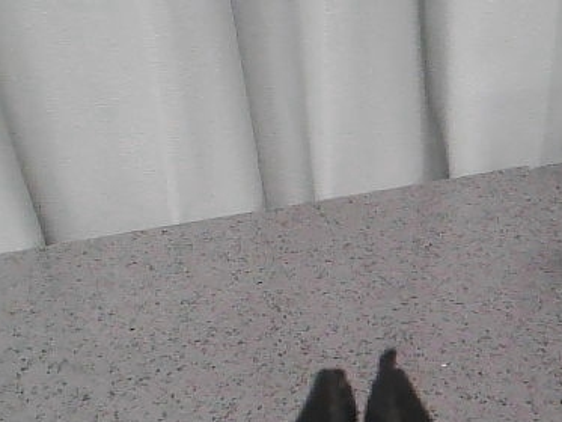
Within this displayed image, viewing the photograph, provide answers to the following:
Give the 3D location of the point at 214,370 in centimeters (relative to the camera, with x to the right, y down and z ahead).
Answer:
(-3.7, 9.1, 43.3)

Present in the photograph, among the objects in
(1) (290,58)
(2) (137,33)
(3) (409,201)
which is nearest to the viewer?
(2) (137,33)

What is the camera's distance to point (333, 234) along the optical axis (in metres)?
0.541

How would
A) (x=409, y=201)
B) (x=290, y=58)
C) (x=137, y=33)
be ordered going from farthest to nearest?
(x=409, y=201) > (x=290, y=58) > (x=137, y=33)

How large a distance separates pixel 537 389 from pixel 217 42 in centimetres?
29.3

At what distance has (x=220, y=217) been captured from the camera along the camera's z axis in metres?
0.569

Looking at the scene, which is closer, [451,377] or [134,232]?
[451,377]

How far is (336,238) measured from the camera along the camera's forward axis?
0.535m

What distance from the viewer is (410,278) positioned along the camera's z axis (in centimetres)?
48.9

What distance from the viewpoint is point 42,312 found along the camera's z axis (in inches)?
19.23

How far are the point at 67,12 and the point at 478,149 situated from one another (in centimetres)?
31.9

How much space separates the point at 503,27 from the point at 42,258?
368mm

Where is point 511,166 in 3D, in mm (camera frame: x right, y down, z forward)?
(191, -37, 601)

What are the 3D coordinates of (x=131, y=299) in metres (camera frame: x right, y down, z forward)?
(-0.095, 0.057, 0.493)

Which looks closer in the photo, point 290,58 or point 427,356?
point 427,356

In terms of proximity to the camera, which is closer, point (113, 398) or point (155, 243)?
point (113, 398)

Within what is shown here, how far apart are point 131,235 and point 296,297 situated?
144 millimetres

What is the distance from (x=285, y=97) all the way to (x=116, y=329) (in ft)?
0.677

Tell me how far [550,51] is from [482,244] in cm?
16.0

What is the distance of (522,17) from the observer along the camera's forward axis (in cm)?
52.9

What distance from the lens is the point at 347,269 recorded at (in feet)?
1.655

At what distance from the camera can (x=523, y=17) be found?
529 millimetres

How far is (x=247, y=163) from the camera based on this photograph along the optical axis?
1.815 feet
